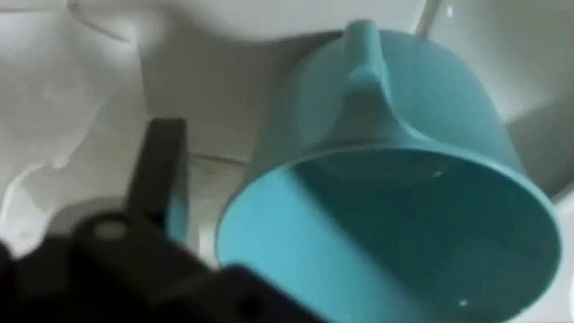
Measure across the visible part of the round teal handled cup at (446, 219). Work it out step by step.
Actual span ≈ 9.2 cm
Edge pixels: (266, 118), (554, 279)
Span in pixels = √((554 − 266)² + (279 − 118)²) = 330 px
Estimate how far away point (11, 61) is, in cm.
26.0
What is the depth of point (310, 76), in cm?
24.2
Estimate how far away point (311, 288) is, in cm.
25.9
